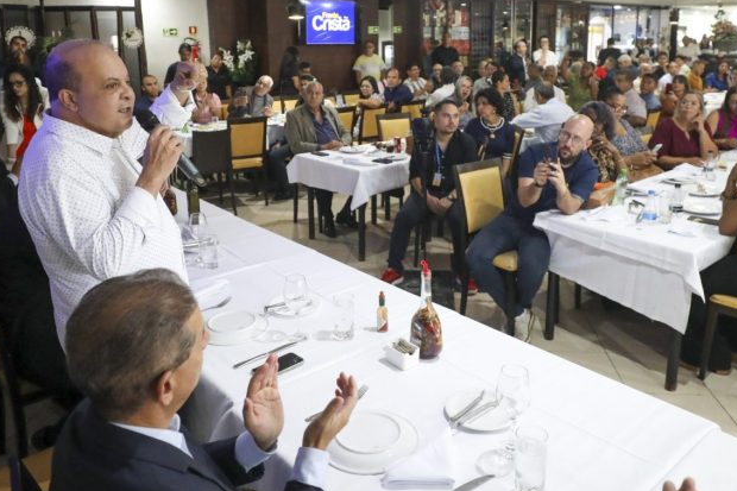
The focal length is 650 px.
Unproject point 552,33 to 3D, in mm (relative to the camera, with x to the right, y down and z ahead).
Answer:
(4744, -5461, 16564)

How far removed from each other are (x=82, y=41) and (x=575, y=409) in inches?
62.7

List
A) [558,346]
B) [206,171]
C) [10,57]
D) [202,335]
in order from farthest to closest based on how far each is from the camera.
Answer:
1. [10,57]
2. [206,171]
3. [558,346]
4. [202,335]

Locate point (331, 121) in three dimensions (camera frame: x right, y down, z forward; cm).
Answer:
(-34, -116, 616)

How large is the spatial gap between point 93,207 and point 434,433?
3.40 feet

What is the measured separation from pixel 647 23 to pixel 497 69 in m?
14.1

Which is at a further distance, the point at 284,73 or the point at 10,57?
the point at 284,73

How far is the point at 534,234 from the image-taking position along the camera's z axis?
360cm

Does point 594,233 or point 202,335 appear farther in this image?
point 594,233

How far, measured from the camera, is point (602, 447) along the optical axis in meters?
1.41

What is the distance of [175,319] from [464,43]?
14399 mm

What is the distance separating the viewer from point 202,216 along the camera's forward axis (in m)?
3.01

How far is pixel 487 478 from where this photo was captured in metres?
1.33

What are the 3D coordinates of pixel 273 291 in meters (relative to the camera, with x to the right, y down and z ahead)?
(-0.34, 0.17, 2.36)

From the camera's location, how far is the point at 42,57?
912 cm

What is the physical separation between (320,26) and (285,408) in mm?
11581

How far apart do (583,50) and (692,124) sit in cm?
1406

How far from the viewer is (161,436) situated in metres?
1.12

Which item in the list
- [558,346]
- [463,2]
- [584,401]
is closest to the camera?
[584,401]

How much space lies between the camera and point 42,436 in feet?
7.77

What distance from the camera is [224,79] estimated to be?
10828 millimetres

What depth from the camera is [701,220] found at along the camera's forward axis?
3.27 m
